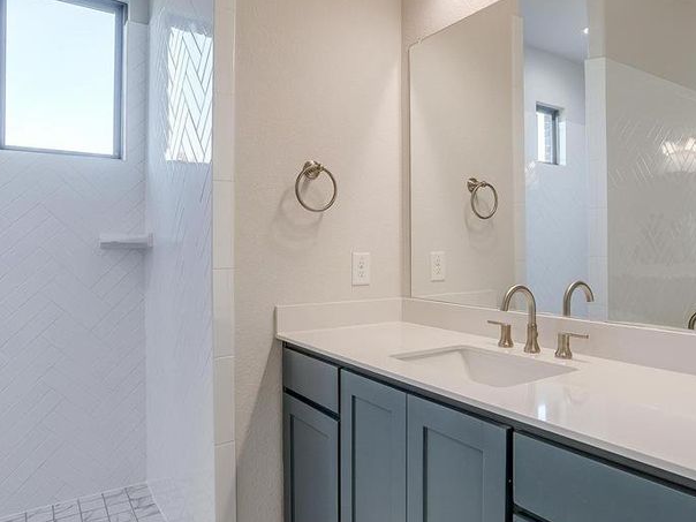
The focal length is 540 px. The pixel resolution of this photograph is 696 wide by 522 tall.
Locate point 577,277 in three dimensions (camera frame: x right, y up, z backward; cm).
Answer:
(69, -5, -156)

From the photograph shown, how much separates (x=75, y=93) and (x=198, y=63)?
42.6 inches

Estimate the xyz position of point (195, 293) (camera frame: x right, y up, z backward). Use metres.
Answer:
(-0.54, -0.12, -1.95)

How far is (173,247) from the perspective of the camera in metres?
2.24

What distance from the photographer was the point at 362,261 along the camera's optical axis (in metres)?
2.11

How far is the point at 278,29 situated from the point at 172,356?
1.35m

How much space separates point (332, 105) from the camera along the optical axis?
204cm

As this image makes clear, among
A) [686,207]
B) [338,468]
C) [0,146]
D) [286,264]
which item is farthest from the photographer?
[0,146]

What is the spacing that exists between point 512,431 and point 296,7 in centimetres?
164

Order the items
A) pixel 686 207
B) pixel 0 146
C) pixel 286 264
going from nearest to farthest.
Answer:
1. pixel 686 207
2. pixel 286 264
3. pixel 0 146

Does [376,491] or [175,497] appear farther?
[175,497]

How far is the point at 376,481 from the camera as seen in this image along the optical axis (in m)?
1.42

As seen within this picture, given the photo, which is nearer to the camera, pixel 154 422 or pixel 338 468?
pixel 338 468

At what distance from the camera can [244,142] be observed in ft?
6.08

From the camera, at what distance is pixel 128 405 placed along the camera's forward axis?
2.72 m

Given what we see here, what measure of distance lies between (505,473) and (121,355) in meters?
2.18

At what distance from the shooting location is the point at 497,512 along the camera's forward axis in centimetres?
105

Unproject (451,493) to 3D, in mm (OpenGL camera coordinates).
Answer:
(230, -516, -1169)

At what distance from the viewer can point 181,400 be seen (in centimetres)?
216

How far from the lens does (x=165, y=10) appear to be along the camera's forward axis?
2414mm

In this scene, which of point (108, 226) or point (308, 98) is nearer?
point (308, 98)

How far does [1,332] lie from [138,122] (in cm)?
114

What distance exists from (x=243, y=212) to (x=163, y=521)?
1.47 metres
